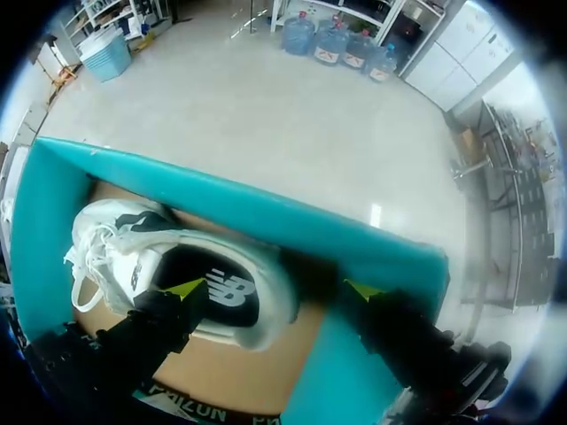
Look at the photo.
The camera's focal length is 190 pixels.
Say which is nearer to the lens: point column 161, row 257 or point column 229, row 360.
point column 161, row 257
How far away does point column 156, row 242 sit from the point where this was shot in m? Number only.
0.102
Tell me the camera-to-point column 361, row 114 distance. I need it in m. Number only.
0.254
